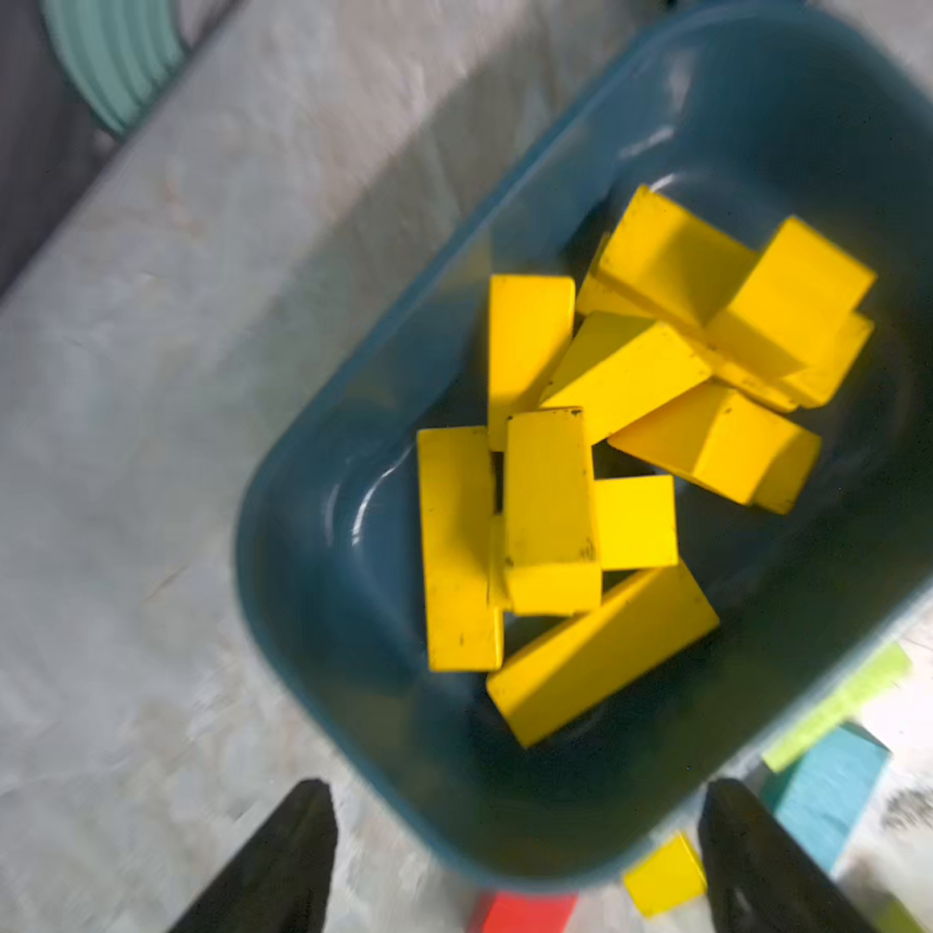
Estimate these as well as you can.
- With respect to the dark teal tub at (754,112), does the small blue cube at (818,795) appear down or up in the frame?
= down
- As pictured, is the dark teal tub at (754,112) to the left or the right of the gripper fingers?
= right
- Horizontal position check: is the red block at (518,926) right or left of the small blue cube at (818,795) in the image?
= left
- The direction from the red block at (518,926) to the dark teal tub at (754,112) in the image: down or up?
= up
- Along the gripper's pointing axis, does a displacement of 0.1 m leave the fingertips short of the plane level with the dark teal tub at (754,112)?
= Yes
